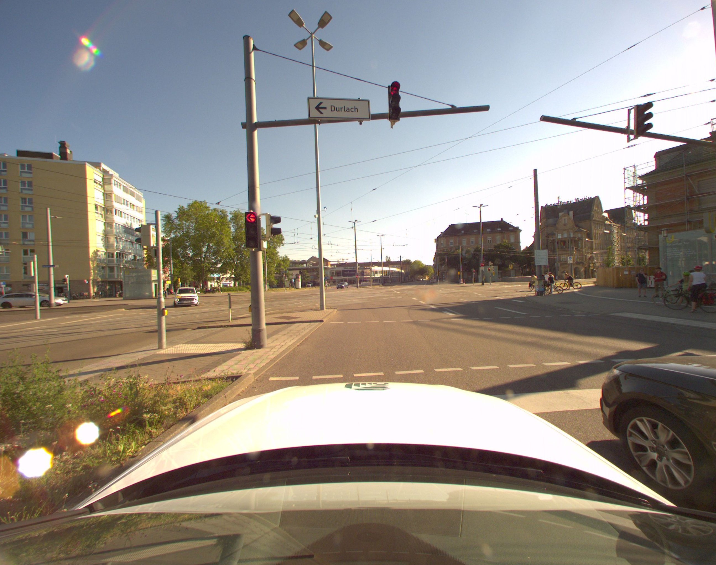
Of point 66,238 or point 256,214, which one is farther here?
point 66,238

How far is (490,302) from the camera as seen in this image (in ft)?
58.3

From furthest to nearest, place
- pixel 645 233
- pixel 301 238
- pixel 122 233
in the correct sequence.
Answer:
1. pixel 122 233
2. pixel 645 233
3. pixel 301 238

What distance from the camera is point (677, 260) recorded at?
61.6ft

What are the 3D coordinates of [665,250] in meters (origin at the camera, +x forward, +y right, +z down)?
(19.30, 22.72, -2.33)

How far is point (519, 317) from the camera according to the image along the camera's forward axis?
10913mm

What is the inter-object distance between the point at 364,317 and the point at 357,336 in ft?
12.7

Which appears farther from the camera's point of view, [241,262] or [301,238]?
[241,262]

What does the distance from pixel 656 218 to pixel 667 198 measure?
6.30 ft

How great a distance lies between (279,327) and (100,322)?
34.8 ft

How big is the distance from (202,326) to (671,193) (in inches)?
1553

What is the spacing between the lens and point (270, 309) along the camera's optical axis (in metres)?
16.6

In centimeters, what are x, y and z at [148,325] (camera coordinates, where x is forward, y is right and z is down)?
(1132, -868, 177)

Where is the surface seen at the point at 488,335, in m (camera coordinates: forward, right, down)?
(7.40, 3.64, 1.46)

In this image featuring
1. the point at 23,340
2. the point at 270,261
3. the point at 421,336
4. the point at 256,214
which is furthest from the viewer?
the point at 270,261

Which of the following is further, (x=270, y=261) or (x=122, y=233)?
(x=270, y=261)

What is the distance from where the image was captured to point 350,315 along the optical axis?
40.3 feet

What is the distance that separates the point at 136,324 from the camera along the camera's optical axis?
11.8 metres

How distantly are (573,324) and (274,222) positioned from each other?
10058mm

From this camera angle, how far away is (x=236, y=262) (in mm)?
63796

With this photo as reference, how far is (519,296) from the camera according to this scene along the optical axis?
2203 centimetres

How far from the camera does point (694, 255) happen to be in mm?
18089

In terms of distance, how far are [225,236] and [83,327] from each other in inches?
1899
